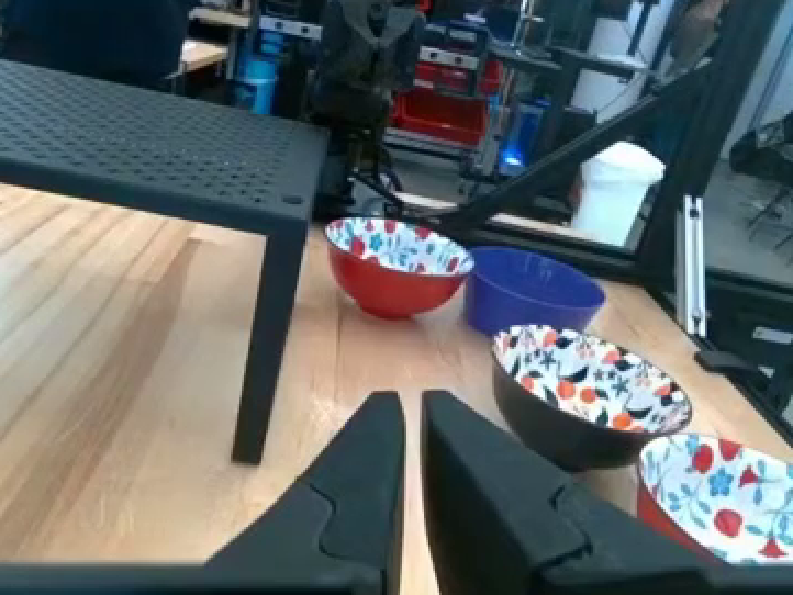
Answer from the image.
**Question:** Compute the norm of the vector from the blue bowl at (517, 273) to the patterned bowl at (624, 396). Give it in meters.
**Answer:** My estimate is 0.214 meters.

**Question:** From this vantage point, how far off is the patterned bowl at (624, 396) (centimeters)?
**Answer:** The patterned bowl at (624, 396) sits about 43.9 centimeters away.

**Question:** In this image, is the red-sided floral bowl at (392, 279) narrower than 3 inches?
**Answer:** No.

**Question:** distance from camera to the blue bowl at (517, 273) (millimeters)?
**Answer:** The depth is 634 millimeters.

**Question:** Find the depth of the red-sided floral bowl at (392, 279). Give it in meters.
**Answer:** Roughly 0.534 meters from the viewpoint.

